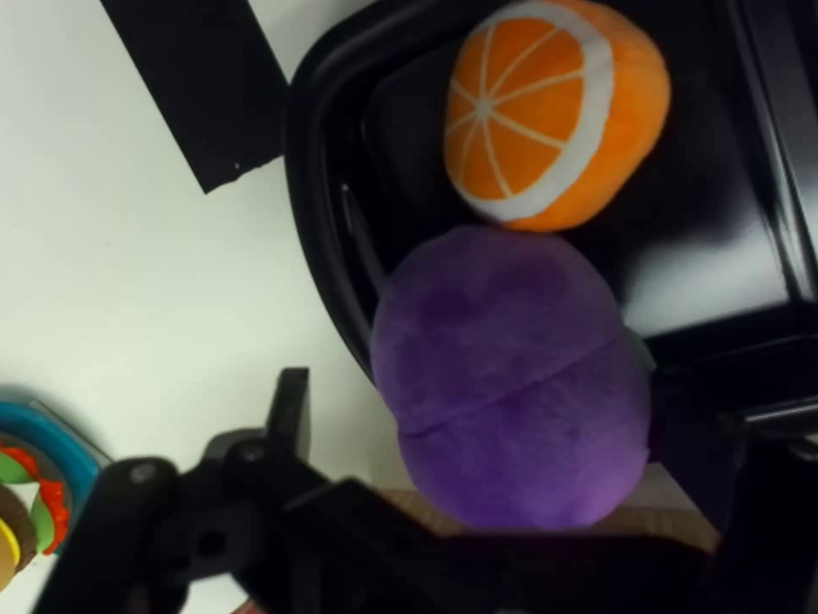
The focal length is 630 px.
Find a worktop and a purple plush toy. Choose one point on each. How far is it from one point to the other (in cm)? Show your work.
Worktop: at (88, 281), depth ≈ 27.0 cm
Purple plush toy: at (509, 375), depth ≈ 14.6 cm
Difference in the image plane ≈ 15.3 cm
Depth difference = 27.0 − 14.6 = 12.4 cm
Distance = √(difference in the image plane² + depth difference²) = √(15.3² + 12.4²) = 19.7 cm
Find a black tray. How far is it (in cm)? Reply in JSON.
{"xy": [308, 184], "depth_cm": 18.4}
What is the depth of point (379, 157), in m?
0.203
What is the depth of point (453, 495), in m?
0.163
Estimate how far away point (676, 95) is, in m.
0.171
